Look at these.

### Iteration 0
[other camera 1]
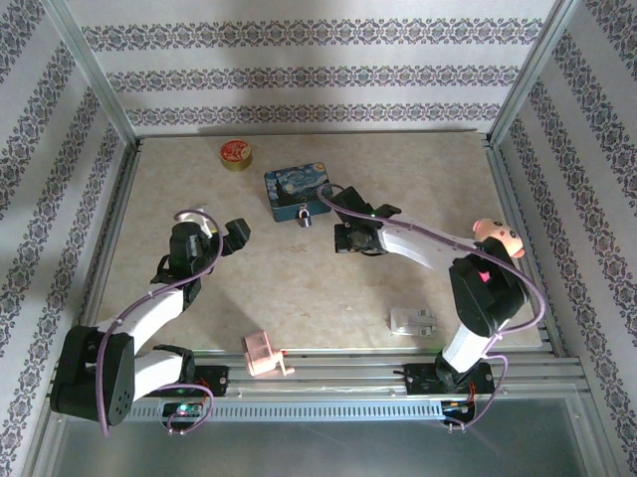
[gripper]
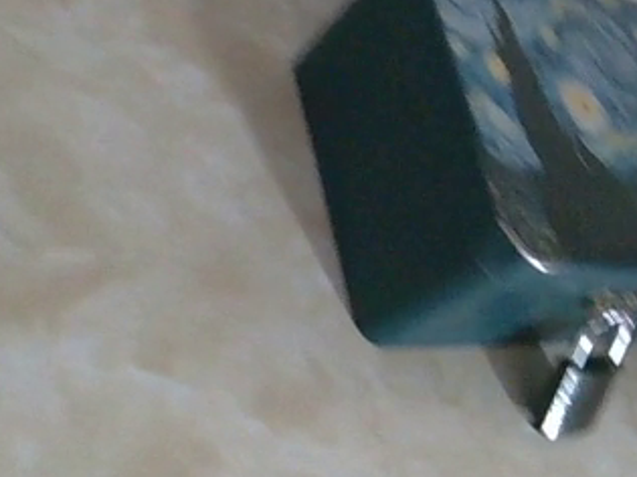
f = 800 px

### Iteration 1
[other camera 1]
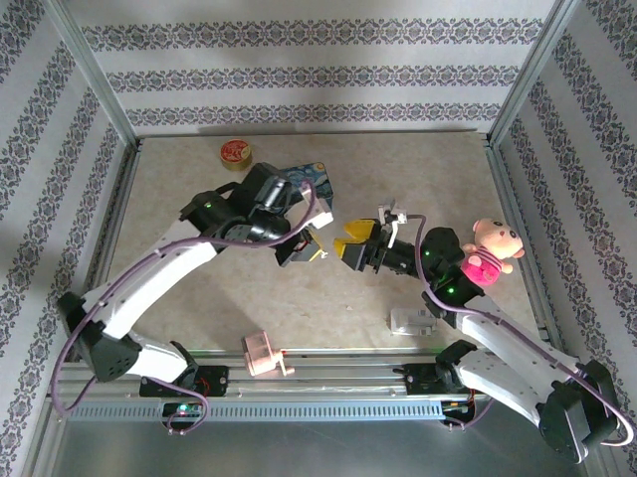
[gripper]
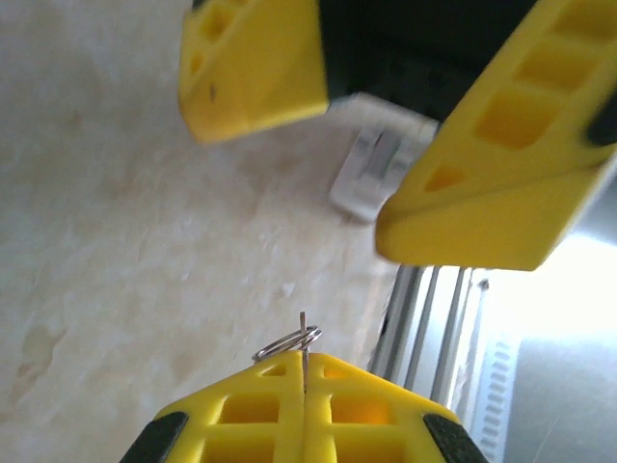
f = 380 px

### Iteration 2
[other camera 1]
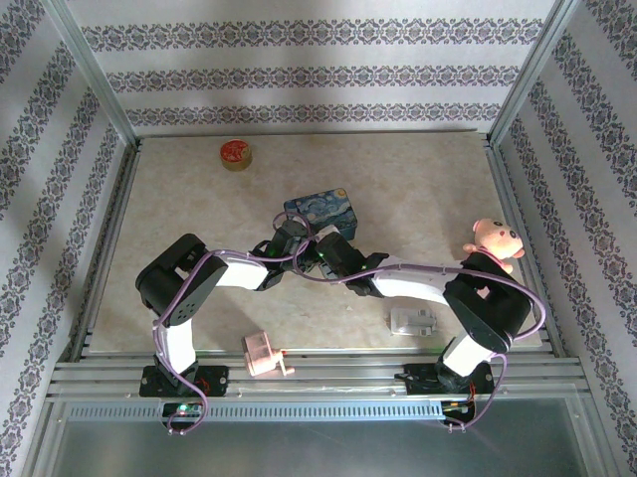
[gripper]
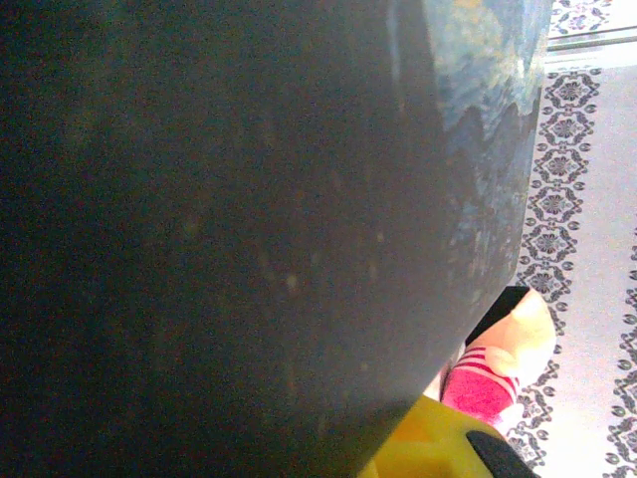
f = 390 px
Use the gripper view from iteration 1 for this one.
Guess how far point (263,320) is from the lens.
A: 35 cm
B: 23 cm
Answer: A
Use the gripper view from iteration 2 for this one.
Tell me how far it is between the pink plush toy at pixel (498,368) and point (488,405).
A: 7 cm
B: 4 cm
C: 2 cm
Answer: B
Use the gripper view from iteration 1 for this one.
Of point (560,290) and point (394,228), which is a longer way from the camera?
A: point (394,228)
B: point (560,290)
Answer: B
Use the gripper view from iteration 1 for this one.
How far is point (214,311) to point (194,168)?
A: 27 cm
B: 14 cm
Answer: B
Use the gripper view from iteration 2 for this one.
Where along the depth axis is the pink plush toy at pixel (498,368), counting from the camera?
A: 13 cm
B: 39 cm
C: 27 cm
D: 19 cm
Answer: B
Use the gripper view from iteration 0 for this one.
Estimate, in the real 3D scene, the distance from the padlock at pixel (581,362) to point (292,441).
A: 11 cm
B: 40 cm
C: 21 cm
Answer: A
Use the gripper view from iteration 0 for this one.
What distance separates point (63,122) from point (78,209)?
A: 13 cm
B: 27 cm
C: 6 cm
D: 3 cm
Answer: D
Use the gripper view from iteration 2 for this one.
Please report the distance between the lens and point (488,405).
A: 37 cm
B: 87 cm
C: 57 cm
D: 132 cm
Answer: A
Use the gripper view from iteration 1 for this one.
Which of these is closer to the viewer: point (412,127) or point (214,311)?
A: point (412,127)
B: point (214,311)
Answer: B
